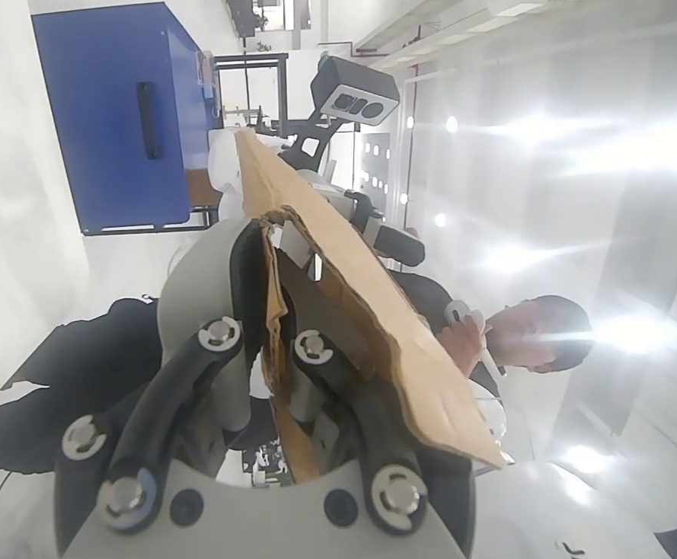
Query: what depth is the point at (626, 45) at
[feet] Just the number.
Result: 13
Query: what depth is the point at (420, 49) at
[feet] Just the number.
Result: 20
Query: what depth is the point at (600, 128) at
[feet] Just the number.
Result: 14
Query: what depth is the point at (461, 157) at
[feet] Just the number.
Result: 20
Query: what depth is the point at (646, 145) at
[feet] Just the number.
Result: 13
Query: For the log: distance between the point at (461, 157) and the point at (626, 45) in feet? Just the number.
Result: 8
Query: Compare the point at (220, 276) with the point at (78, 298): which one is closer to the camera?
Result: point at (220, 276)
